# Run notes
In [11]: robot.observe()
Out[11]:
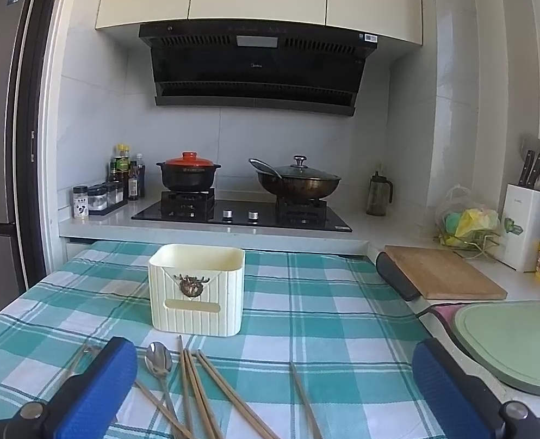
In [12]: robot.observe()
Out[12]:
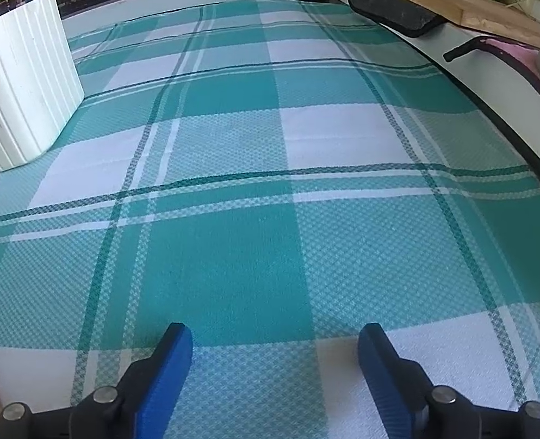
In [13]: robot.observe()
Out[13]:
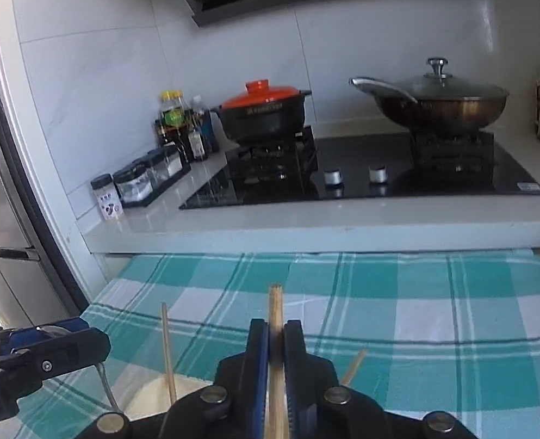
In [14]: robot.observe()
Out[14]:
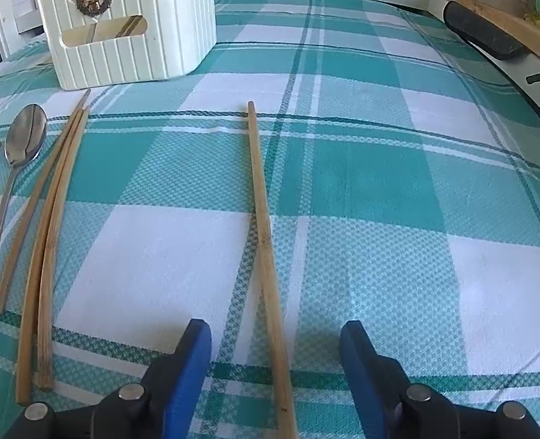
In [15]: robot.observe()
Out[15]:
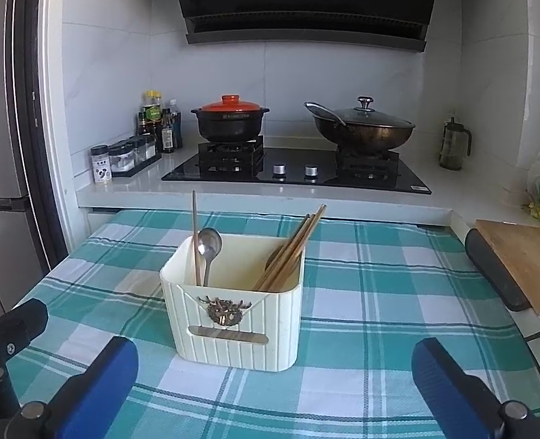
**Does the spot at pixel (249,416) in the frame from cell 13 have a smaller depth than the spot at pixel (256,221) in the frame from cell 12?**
Yes

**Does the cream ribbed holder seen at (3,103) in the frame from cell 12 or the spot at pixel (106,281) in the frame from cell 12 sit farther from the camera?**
The cream ribbed holder seen at (3,103) in the frame from cell 12

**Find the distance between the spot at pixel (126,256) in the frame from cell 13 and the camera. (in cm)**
71.9 cm

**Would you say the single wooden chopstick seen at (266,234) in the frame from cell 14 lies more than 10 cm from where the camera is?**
Yes

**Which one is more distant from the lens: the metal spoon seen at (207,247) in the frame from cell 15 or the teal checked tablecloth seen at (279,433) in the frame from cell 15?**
The metal spoon

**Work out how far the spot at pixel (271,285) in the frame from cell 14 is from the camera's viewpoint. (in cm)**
13.7 cm

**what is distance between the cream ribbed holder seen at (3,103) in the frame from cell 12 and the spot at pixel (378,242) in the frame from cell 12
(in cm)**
27.2 cm

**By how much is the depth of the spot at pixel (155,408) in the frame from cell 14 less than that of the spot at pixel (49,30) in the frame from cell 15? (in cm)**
55.9 cm

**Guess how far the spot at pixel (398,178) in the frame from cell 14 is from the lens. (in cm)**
18.4 cm

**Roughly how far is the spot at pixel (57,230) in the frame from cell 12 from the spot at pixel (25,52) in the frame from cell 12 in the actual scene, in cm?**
15.3 cm

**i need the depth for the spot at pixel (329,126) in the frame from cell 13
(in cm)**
101.2 cm

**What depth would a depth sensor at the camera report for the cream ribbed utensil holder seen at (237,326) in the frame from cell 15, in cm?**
36.0 cm

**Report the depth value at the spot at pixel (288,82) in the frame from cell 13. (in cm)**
99.4 cm

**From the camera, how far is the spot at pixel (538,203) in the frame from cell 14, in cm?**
17.4 cm

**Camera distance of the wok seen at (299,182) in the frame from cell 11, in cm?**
114.8 cm

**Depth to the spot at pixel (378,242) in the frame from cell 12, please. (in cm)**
14.9 cm

